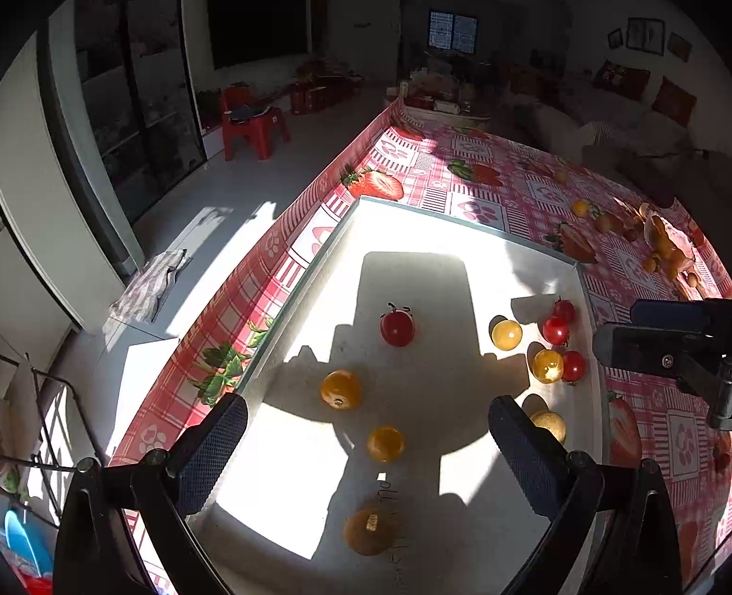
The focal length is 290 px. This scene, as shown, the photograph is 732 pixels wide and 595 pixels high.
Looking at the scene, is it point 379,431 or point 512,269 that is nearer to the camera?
point 379,431

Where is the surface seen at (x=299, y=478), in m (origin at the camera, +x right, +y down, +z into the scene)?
(-0.035, 0.093, 0.127)

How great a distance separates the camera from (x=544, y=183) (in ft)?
1.267

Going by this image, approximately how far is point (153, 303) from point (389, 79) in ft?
15.879

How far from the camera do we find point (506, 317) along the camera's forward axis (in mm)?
203

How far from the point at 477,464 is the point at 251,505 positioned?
4.92 inches

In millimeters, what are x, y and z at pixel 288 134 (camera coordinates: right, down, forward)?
(-580, -1237, 1894)

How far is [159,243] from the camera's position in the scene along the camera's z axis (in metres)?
1.147

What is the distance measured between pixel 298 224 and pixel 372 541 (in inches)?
8.55

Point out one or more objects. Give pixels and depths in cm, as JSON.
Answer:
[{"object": "tablecloth", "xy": [505, 188], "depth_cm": 35.4}, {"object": "white tray", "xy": [457, 240], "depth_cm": 23.6}]

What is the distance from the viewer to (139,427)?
0.311ft

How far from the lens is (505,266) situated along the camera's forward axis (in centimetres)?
23.6

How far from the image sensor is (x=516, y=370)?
0.174 metres

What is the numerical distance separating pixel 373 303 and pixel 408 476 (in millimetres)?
117

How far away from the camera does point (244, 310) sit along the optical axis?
0.174 meters

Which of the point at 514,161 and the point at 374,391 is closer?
the point at 374,391

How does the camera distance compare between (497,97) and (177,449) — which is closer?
(177,449)

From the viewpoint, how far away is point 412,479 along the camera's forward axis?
129mm
